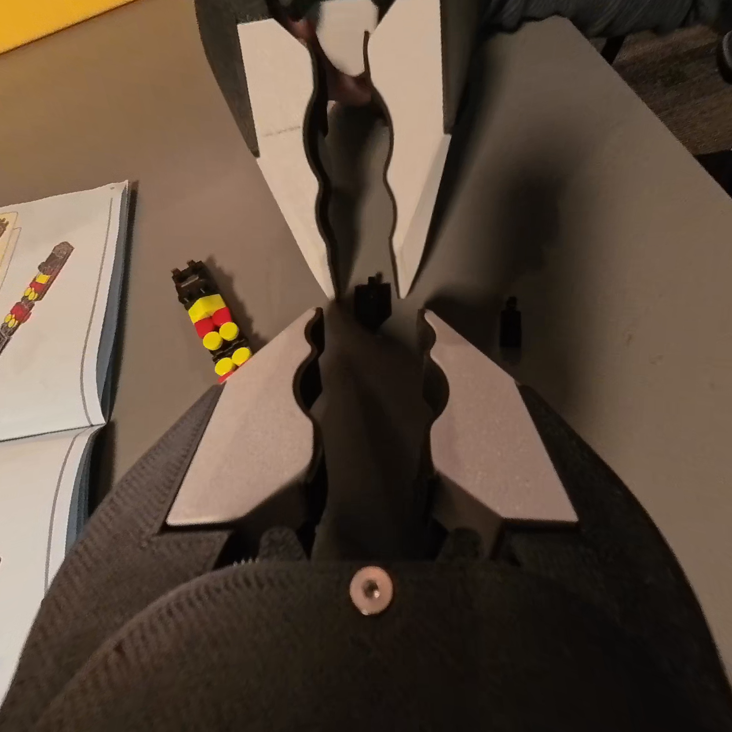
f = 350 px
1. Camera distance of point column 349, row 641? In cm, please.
about 4.7 centimetres
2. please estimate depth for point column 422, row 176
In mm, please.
about 129 millimetres
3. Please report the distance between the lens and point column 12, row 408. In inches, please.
about 6.3 inches
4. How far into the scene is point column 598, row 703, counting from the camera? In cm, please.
about 4.2 centimetres
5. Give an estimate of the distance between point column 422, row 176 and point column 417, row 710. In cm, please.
about 14.1 centimetres
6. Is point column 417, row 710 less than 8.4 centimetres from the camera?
yep
